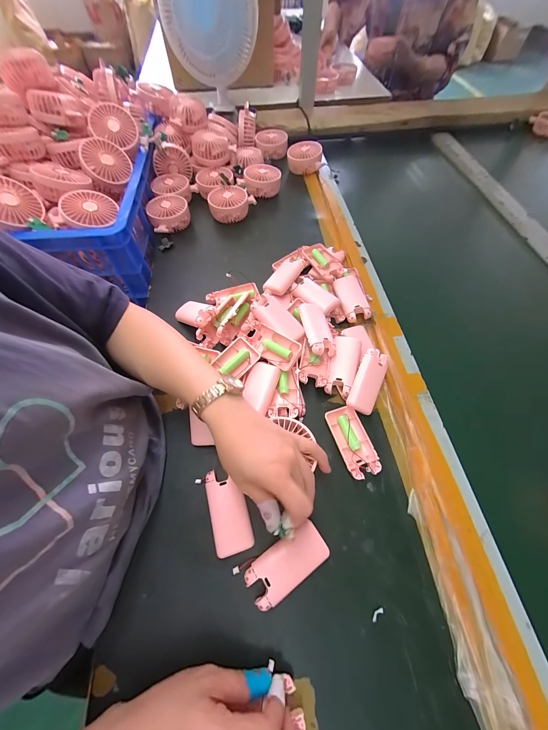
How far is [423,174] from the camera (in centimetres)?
76.6

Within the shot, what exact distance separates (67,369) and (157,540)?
0.230 meters

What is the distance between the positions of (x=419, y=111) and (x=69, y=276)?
3.265 feet

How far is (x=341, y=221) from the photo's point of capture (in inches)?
22.45

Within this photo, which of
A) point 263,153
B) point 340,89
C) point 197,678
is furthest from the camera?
point 340,89

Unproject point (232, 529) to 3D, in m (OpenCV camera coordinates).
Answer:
(-0.049, 0.195, 0.308)

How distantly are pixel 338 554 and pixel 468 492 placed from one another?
0.582 feet

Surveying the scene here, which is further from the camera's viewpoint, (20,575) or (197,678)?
(197,678)

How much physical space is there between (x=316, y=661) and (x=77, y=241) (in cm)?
65.3

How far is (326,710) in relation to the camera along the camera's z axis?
0.809 feet

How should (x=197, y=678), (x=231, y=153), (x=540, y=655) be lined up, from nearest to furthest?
(x=197, y=678) → (x=540, y=655) → (x=231, y=153)

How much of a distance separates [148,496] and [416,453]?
34.7 centimetres

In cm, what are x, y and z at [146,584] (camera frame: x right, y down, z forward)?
(-14.0, 24.2, 28.5)

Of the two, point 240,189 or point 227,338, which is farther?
point 240,189

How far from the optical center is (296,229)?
58.3cm

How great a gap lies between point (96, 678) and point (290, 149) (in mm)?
976

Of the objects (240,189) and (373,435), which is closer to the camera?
(373,435)

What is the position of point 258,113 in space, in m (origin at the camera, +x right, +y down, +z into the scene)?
(-0.044, -0.733, 0.756)

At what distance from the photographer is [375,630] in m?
0.274

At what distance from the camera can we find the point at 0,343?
0.174m

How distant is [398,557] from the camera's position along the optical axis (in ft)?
1.011

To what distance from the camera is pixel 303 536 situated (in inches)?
11.98

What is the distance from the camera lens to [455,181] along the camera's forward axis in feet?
2.313
